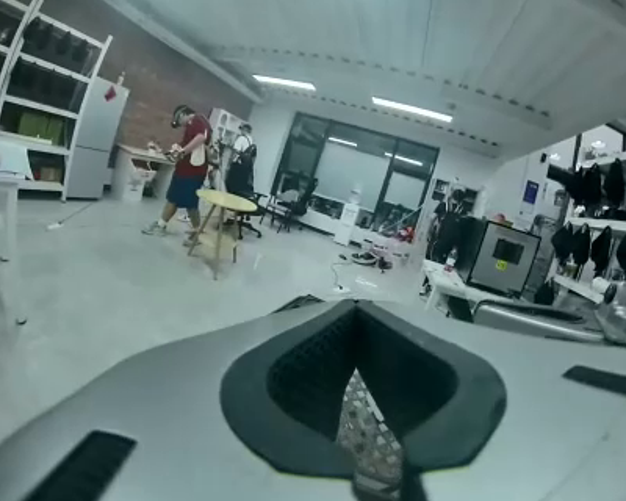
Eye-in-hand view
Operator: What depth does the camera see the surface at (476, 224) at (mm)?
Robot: 1505 mm
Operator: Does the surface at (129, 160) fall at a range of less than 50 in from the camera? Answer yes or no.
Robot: no
